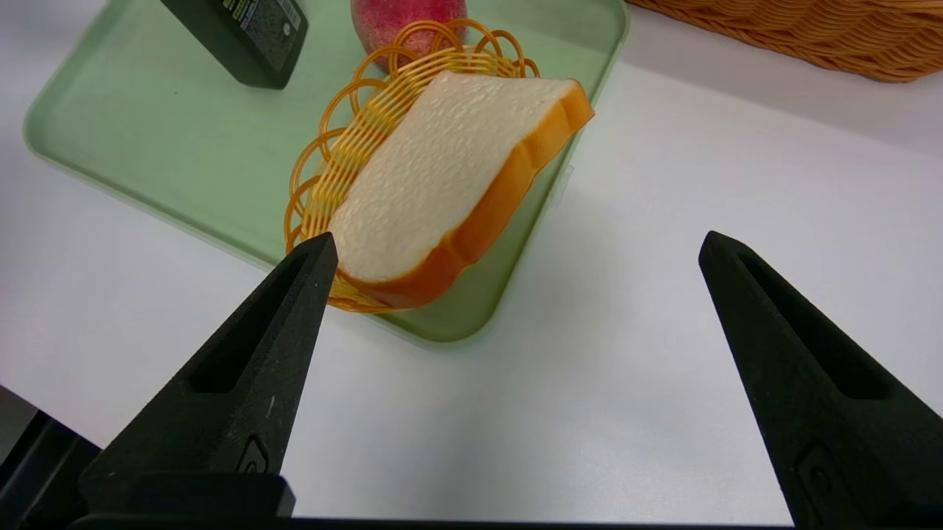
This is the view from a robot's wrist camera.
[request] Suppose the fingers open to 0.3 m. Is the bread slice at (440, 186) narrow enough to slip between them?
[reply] yes
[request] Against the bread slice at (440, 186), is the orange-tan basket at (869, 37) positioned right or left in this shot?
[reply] right
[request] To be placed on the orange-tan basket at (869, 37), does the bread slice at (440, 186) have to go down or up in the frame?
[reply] up
